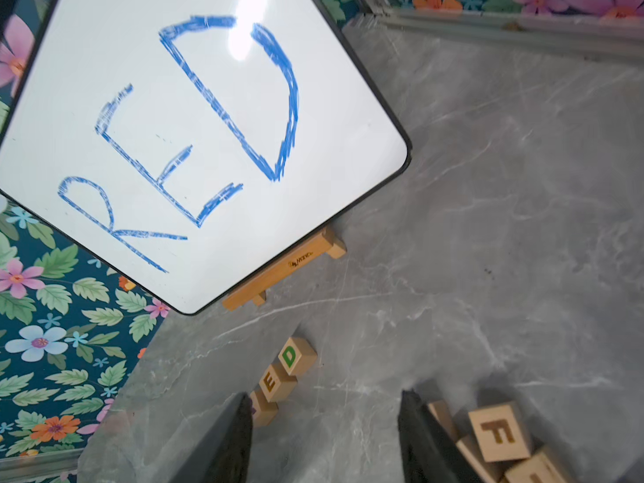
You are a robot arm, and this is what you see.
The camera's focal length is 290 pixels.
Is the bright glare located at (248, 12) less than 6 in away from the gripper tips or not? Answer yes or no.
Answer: No
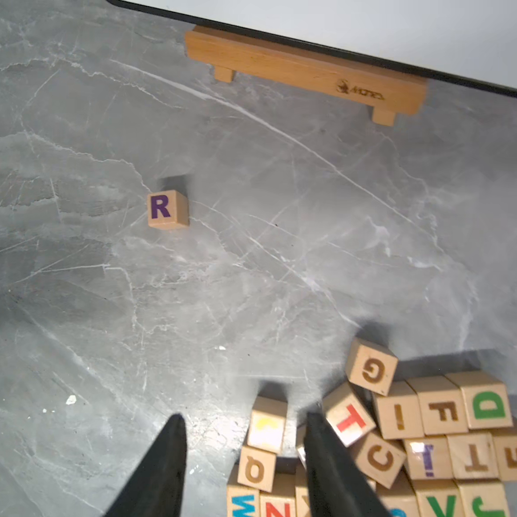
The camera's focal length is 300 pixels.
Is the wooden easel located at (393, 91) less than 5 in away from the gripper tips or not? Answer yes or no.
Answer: No
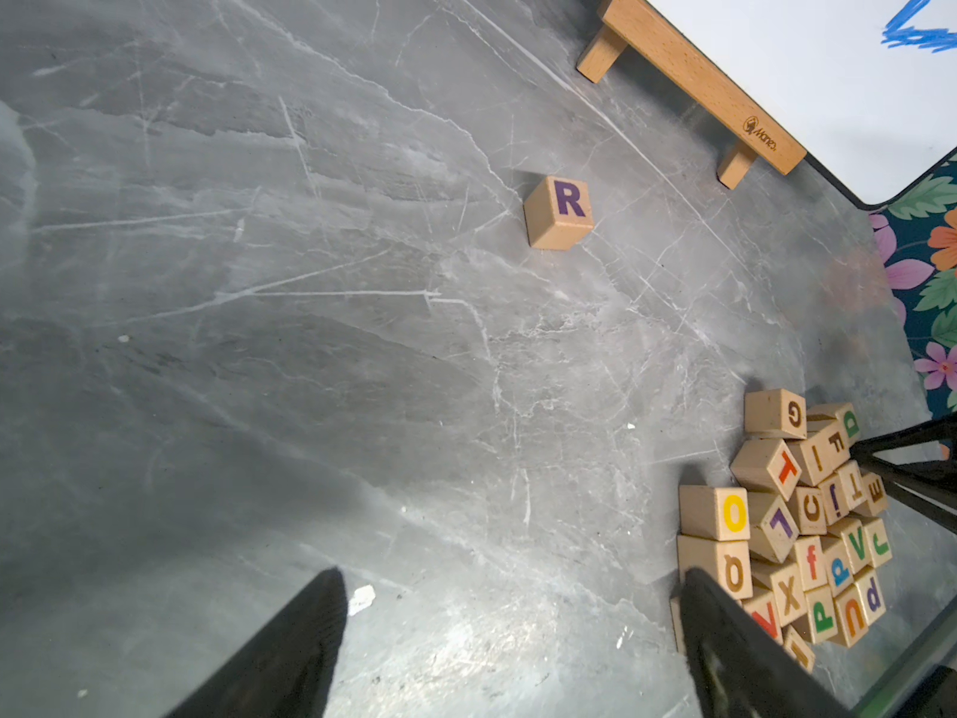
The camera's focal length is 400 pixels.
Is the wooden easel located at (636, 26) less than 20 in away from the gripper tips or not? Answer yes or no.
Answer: Yes
